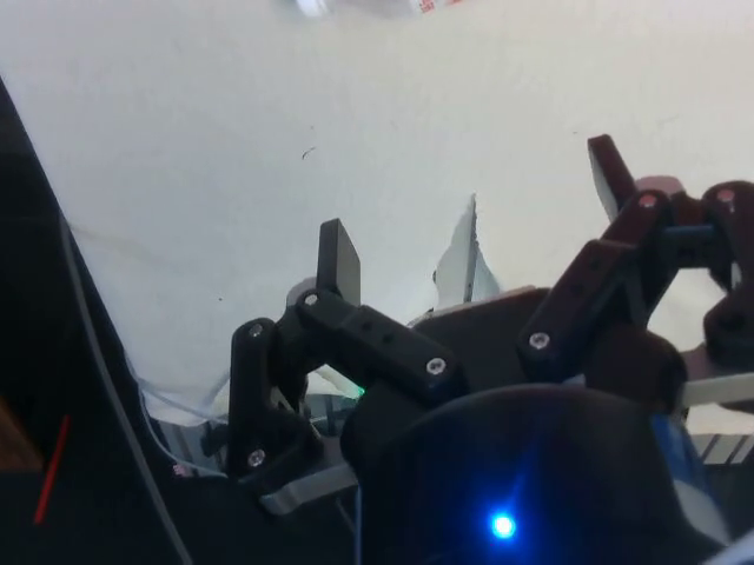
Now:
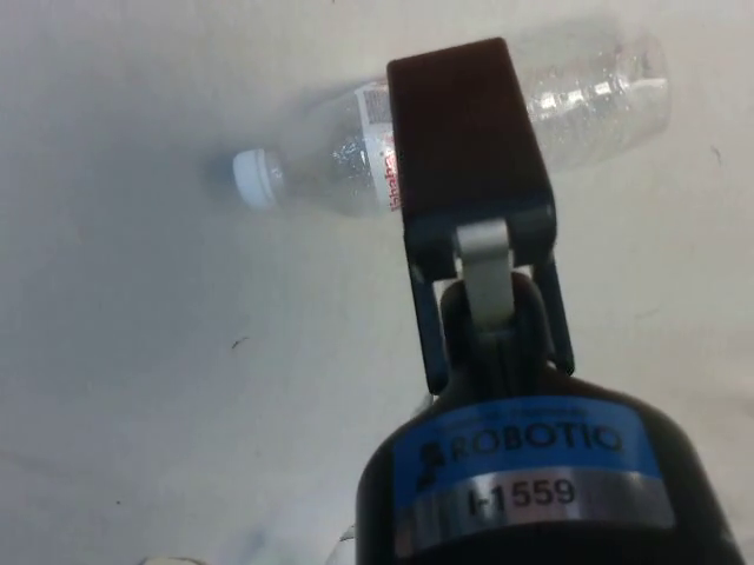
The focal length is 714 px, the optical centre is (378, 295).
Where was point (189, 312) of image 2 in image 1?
[264, 124]
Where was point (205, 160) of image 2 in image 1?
out of view
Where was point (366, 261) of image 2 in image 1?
[411, 73]
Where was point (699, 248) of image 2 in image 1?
[714, 53]
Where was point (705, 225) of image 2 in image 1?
[718, 29]
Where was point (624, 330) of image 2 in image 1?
[648, 136]
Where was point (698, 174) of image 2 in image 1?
out of view
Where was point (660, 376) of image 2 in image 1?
[684, 183]
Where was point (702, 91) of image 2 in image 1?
out of view
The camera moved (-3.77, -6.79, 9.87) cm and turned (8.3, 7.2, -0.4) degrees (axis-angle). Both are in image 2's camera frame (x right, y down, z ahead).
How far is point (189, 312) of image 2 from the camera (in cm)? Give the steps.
Same point in image 1: (264, 124)
Lens distortion: small
Without the rotation = (264, 124) rotated by (-8.3, -7.2, 0.4) degrees = (174, 226)
Disparity in y = 226 − 312 = -86 px
Pixels from centre = 226 − 295 = -69 px
Depth = (focal length × move down − pixels from centre × move ahead) ÷ disparity = (714 × (-6.79) − (-69) × 9.87) ÷ (-86) = (-4848.06 − (-681.03)) ÷ (-86) = -4167.03 ÷ (-86) = 48.5 cm
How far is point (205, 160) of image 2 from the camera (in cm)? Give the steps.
Same point in image 1: out of view, so can't triangulate
Depth ≈ 41.9 cm
